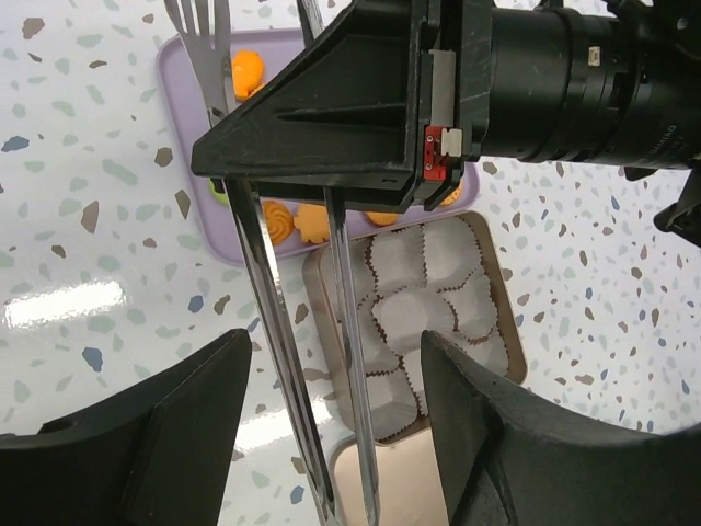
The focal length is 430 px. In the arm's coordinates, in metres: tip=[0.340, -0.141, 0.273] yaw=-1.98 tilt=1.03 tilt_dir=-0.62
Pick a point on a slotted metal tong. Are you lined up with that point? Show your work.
Slotted metal tong: at (208, 46)
Where the gripper would land if it went straight down: (250, 334)
Gap right in the picture ~ -0.047 m
Gap up in the picture ~ 0.106 m
Picture right, in the arm's axes = (cos(yaw), sin(yaw)) = (cos(-1.98), sin(-1.98)) = (-0.398, -0.917)
Picture up, in the arm's axes = (-sin(yaw), cos(yaw)) = (0.917, -0.398)
Move = gap right * picture right + gap up * picture up = -0.047 * (-0.398, -0.917) + 0.106 * (0.917, -0.398) = (0.116, 0.001) m
Goal = tip + move = (0.340, -0.141) + (0.116, 0.001) = (0.456, -0.140) m
Length of the move = sqrt(0.116**2 + 0.001**2) = 0.116 m
Lined up (within 0.02 m)? 0.116 >= 0.02, so no
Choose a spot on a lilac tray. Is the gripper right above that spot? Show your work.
Lilac tray: at (278, 46)
Where the gripper would land if it went straight down: (250, 334)
Gap right in the picture ~ 0.015 m
Gap up in the picture ~ 0.288 m
Picture right, in the arm's axes = (cos(yaw), sin(yaw)) = (cos(-1.98), sin(-1.98)) = (-0.398, -0.917)
Picture up, in the arm's axes = (-sin(yaw), cos(yaw)) = (0.917, -0.398)
Move = gap right * picture right + gap up * picture up = 0.015 * (-0.398, -0.917) + 0.288 * (0.917, -0.398) = (0.258, -0.128) m
Goal = tip + move = (0.340, -0.141) + (0.258, -0.128) = (0.598, -0.269) m
Length of the move = sqrt(0.258**2 + (-0.128)**2) = 0.288 m
Lined up (within 0.02 m)? 0.288 >= 0.02, so no
